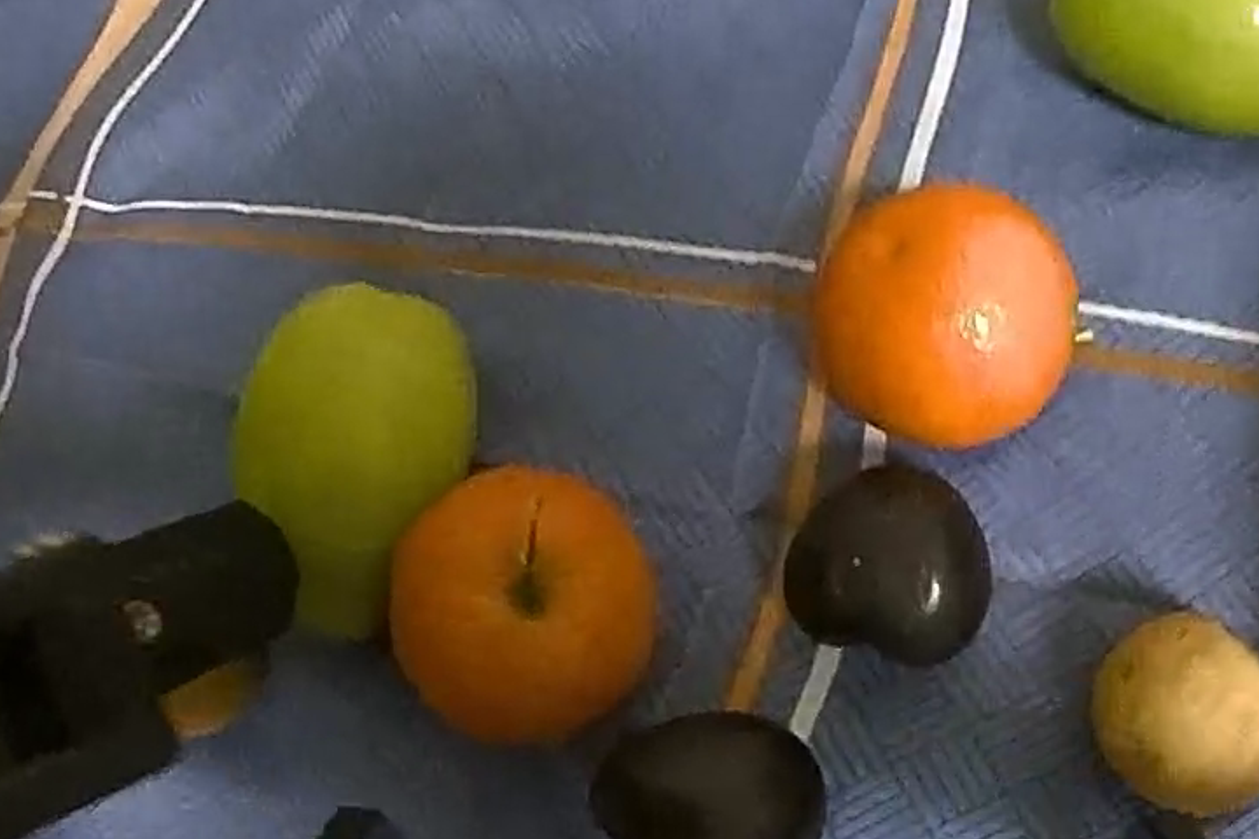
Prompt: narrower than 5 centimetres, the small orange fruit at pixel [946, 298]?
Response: yes

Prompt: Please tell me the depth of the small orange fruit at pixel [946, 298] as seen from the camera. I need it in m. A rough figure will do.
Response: approx. 0.13 metres

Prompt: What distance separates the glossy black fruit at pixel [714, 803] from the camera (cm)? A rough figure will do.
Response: approx. 12 centimetres

